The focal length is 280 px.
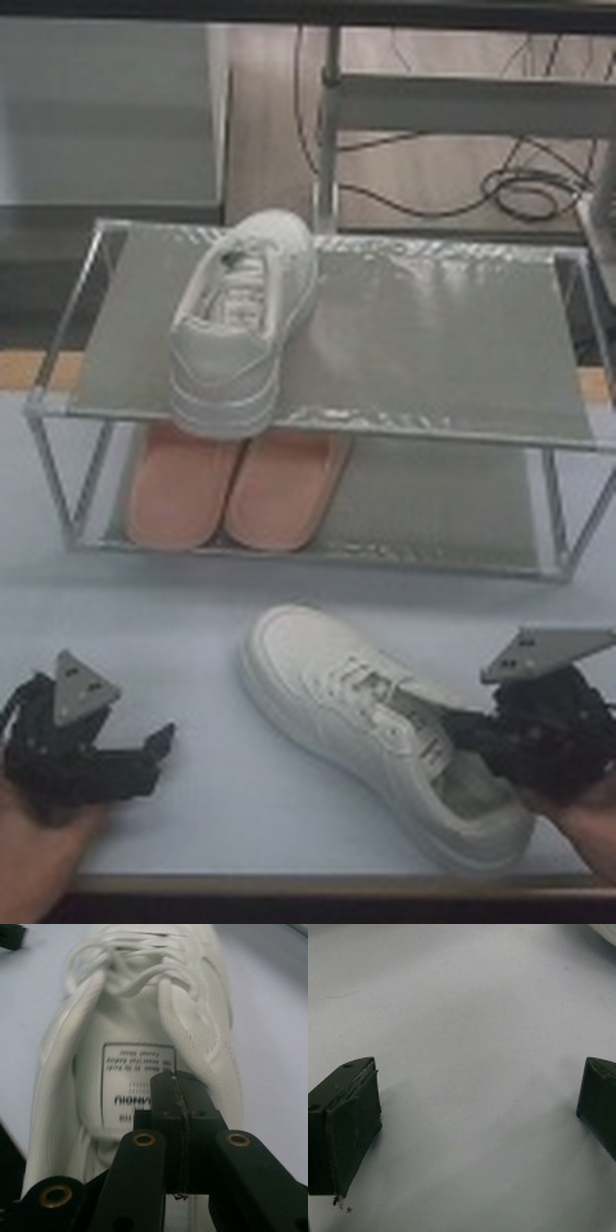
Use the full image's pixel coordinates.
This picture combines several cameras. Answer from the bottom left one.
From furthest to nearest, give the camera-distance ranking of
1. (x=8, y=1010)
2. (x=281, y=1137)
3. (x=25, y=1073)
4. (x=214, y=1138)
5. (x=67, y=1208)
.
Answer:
(x=8, y=1010) → (x=25, y=1073) → (x=281, y=1137) → (x=214, y=1138) → (x=67, y=1208)

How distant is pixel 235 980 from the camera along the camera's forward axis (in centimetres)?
22.6

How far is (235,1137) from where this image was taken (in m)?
0.074

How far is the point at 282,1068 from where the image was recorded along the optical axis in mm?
196

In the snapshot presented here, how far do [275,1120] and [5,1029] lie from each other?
0.215m

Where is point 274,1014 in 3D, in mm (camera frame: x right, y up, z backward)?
(91, 48, -212)

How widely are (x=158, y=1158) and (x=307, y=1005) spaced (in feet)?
0.663

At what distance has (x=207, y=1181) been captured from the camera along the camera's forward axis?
77mm

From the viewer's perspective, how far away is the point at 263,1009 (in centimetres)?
21.5

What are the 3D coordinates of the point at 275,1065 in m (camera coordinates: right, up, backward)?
(0.085, 0.009, -0.198)

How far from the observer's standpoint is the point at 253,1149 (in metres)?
0.069

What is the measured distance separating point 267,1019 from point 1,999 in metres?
0.218

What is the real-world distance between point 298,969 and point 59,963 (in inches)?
7.95

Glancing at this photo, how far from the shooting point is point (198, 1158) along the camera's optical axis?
0.078 metres

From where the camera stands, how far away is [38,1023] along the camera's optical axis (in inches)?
8.81

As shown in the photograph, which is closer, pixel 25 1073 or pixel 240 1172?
pixel 240 1172

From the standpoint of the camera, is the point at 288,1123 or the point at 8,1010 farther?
the point at 8,1010
